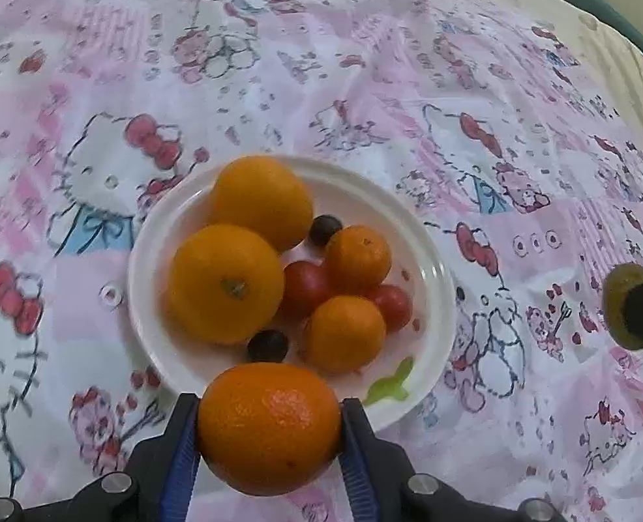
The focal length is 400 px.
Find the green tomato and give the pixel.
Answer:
(621,299)

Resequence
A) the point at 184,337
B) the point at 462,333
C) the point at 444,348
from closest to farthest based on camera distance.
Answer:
the point at 184,337 < the point at 444,348 < the point at 462,333

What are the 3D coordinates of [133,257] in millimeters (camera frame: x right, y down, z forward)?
(-105, -4, 209)

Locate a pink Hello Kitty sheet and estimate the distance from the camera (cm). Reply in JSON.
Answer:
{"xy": [5, 253], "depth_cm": 18.2}

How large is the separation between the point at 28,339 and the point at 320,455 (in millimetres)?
168

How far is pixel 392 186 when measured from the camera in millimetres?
318

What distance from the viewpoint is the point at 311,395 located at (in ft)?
0.332

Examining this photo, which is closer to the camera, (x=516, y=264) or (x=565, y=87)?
(x=516, y=264)

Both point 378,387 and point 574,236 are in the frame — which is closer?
point 378,387

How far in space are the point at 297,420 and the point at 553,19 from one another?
112.3 cm

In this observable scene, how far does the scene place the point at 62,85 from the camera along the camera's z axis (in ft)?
0.874

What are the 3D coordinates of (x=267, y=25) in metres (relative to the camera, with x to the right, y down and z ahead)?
(-0.052, -0.272, 0.401)

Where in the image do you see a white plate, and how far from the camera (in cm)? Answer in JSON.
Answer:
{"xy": [429, 273], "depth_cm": 26.5}

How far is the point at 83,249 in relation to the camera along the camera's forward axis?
8.42 inches

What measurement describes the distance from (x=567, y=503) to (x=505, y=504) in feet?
0.233

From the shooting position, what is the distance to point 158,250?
221 mm

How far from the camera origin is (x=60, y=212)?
0.727 feet

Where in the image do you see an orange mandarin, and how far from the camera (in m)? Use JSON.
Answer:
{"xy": [269, 437], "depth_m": 0.091}

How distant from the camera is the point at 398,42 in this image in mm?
449

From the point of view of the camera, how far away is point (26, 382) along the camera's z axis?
0.506ft

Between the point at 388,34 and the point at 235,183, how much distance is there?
0.356 meters
